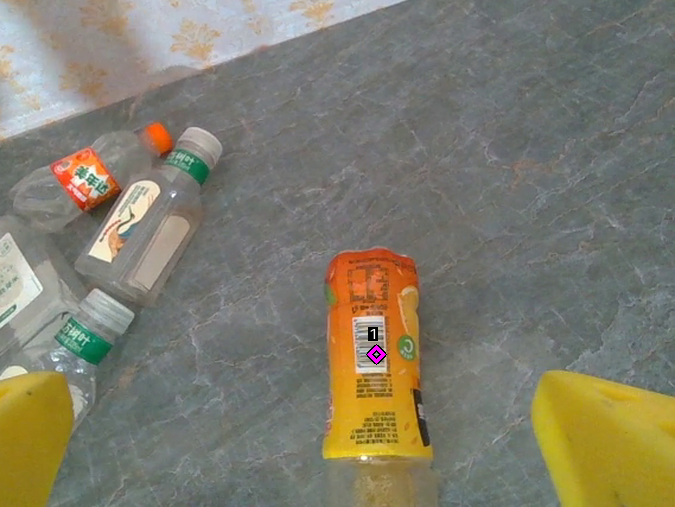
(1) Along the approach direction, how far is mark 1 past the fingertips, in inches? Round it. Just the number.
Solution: 6
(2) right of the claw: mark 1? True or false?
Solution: true
